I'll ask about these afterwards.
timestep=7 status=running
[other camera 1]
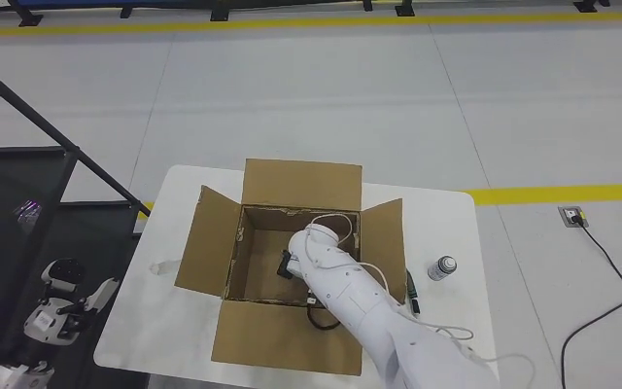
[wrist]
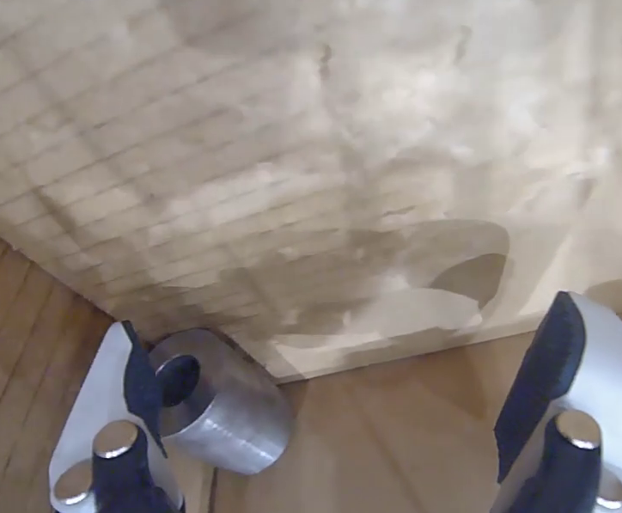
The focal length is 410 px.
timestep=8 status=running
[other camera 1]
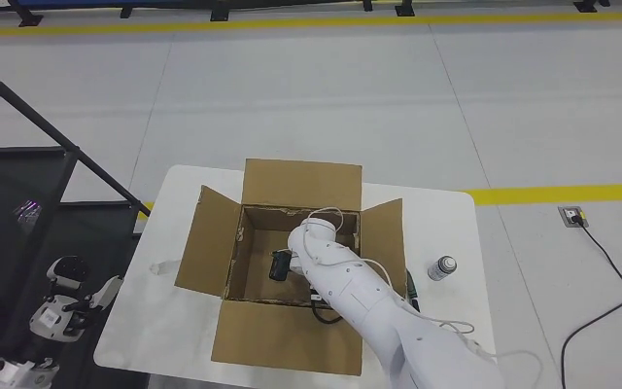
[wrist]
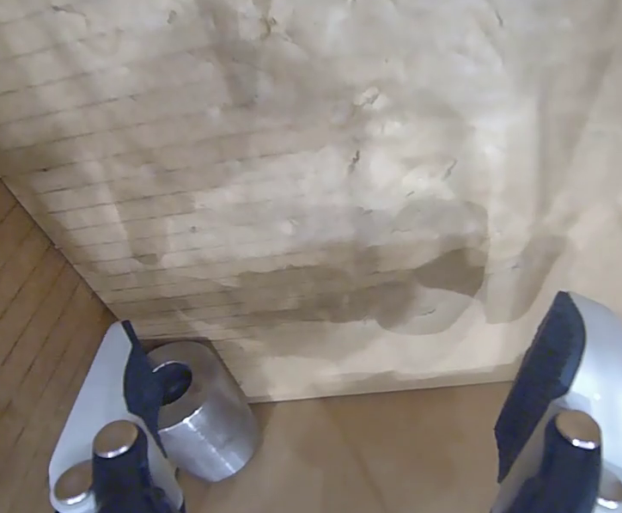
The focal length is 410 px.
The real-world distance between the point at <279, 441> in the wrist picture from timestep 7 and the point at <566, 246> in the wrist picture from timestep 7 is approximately 144 mm.
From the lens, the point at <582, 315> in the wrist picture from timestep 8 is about 86 mm away.
